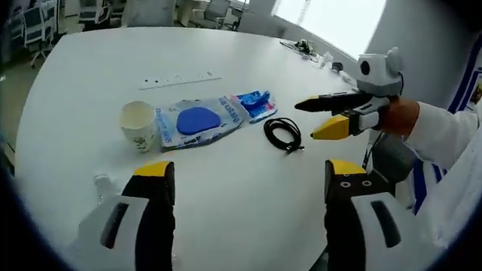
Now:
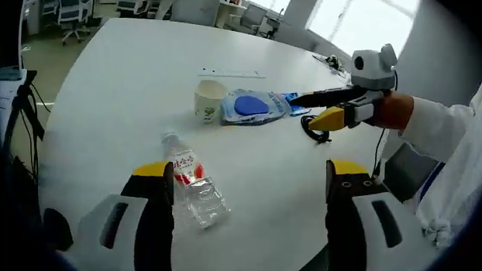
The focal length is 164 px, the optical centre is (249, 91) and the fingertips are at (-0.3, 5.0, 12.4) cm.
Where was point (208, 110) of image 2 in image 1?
[137, 140]
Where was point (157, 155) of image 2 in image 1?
[90, 200]
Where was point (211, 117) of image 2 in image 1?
[145, 145]
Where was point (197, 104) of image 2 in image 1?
[125, 134]
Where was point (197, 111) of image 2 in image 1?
[129, 142]
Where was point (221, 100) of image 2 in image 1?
[149, 125]
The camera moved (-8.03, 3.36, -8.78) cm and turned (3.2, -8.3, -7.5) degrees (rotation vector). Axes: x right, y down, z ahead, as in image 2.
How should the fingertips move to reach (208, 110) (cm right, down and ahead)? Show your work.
In image 1: (137, 140)
Lens distortion: too large to triangulate
Depth by eye ~ 33.1 cm
Right of the camera ~ -8.7 cm
Down from the camera ~ 3.9 cm
From the fingertips = (right, down, depth) - fingertips = (-8.7, 3.9, 33.1) - (-0.3, 5.0, 12.4) = (-8.4, -1.1, 20.7) cm
Would closing now pinch that exact spot? no
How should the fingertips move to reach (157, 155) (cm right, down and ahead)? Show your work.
In image 1: (90, 200)
Lens distortion: too large to triangulate
Depth by eye ~ 24.4 cm
Right of the camera ~ -16.6 cm
Down from the camera ~ 11.4 cm
From the fingertips = (right, down, depth) - fingertips = (-16.6, 11.4, 24.4) - (-0.3, 5.0, 12.4) = (-16.3, 6.4, 12.0) cm
Would closing now pinch that exact spot? no
